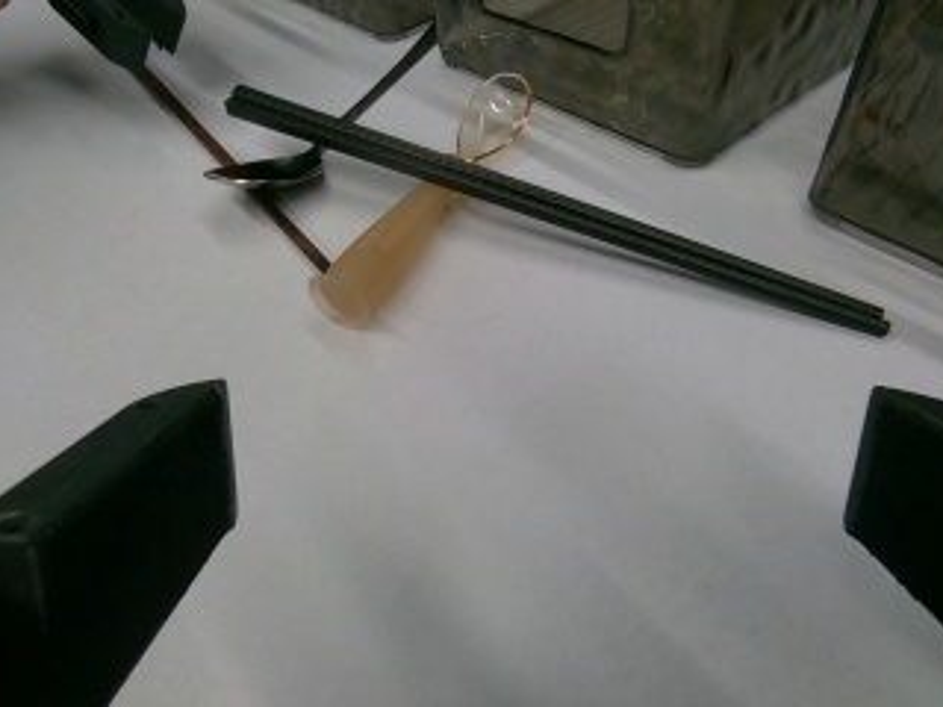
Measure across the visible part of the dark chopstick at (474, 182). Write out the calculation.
Real size ≈ 23.3 cm
Edges: (229, 97), (889, 326)
Size in pixels = sqrt((889 - 229)^2 + (326 - 97)^2) = 699 px
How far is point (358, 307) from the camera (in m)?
0.193
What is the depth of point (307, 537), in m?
0.152
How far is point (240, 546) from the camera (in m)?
0.152
